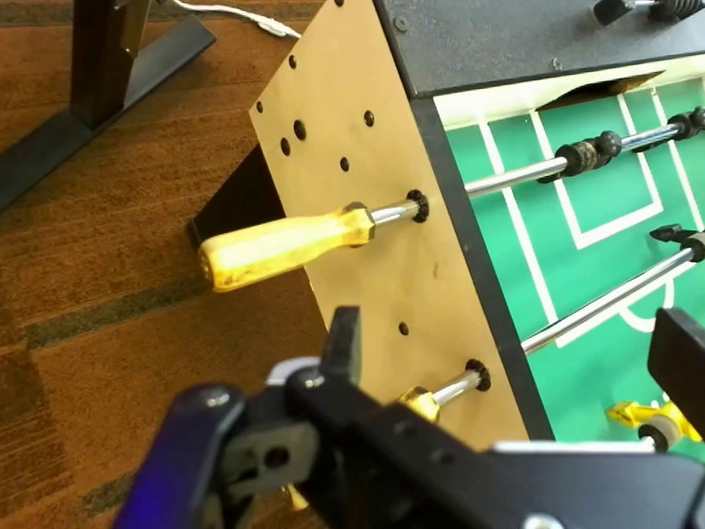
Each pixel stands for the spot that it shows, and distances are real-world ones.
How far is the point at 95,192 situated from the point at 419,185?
3.180ft

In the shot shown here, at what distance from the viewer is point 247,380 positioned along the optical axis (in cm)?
129.4

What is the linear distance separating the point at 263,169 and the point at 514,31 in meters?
0.416

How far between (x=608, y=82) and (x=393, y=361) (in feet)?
1.659

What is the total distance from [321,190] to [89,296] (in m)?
0.775

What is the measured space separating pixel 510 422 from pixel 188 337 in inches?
37.44

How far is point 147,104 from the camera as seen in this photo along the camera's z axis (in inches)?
50.61

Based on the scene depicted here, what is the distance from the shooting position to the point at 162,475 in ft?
0.293

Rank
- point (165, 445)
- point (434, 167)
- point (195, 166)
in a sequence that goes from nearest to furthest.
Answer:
1. point (165, 445)
2. point (434, 167)
3. point (195, 166)

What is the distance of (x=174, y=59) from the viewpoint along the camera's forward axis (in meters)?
1.245

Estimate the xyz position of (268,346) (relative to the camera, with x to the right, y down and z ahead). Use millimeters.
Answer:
(-200, 198, 1328)

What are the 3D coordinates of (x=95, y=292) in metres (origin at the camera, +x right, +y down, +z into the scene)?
(-0.527, 0.057, 1.174)

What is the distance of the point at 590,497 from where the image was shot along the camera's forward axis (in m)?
0.081

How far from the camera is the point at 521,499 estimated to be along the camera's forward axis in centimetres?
7.1

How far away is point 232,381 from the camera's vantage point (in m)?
1.277

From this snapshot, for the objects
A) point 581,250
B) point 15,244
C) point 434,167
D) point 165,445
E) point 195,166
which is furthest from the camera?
point 195,166

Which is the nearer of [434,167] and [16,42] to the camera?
[434,167]

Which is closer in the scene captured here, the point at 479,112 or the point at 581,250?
the point at 479,112

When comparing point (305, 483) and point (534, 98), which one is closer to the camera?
point (305, 483)

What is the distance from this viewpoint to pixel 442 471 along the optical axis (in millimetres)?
80

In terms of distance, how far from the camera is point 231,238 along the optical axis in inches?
14.09

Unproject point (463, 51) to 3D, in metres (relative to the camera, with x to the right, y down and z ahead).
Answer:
(0.096, -0.184, 0.457)

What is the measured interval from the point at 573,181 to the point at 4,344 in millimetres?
1061
